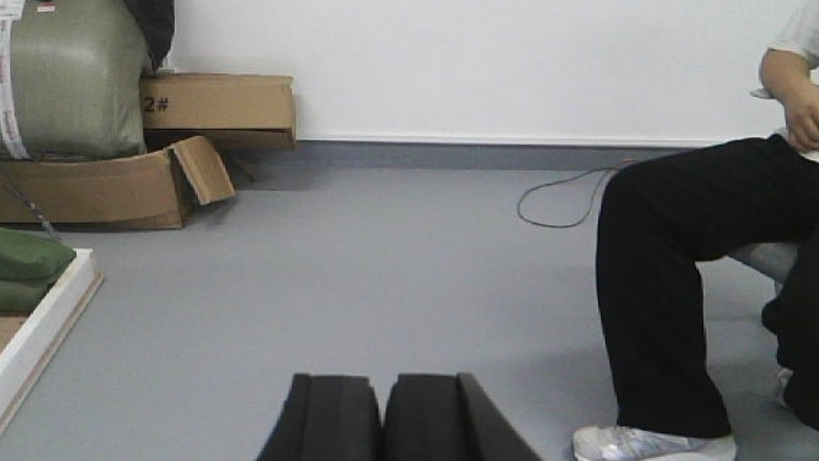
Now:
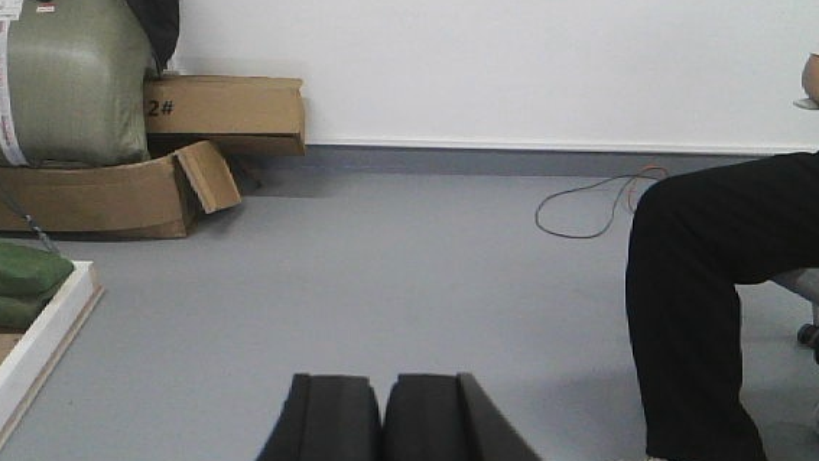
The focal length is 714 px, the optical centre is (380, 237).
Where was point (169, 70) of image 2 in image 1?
[164, 68]
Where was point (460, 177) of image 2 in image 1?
[445, 171]
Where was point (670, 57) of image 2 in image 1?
[646, 55]
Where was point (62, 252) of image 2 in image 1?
[64, 240]
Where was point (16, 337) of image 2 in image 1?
[21, 320]
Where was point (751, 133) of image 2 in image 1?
[724, 128]
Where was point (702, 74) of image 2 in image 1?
[676, 71]
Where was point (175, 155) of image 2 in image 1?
[171, 149]
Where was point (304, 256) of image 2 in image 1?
[295, 245]
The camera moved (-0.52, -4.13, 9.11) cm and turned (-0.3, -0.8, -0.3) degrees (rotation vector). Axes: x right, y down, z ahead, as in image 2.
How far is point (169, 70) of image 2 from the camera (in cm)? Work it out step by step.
Match in image 1: (164, 68)
Lens distortion: small
Corrected for the turn = (164, 68) rotated by (0.3, 0.8, 0.3) degrees = (175, 64)
Disparity in x = 175 - 169 = 6 px, too small to triangulate
Depth ≈ 243.9 cm
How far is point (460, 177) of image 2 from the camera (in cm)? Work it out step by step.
Match in image 1: (445, 171)
Lens distortion: small
Corrected for the turn = (445, 171) rotated by (0.3, 0.8, 0.3) degrees = (455, 168)
Disparity in y = 168 - 177 = -9 px, too small to triangulate
Depth ≈ 258.5 cm
